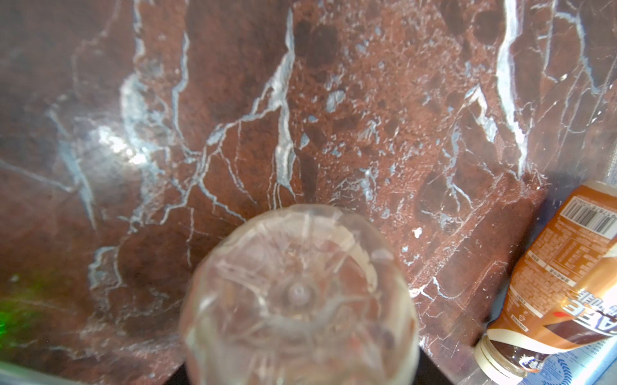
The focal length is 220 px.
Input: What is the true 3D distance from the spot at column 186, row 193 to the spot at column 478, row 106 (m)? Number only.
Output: 0.141
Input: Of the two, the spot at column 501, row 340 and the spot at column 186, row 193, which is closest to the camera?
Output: spot at column 186, row 193
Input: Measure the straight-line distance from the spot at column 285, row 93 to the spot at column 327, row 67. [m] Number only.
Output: 0.018
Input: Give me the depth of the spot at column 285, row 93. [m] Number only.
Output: 0.077
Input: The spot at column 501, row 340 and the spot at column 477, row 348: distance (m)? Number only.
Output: 0.029
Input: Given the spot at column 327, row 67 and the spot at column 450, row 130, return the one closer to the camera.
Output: spot at column 327, row 67
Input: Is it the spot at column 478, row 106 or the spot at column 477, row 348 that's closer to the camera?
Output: spot at column 478, row 106
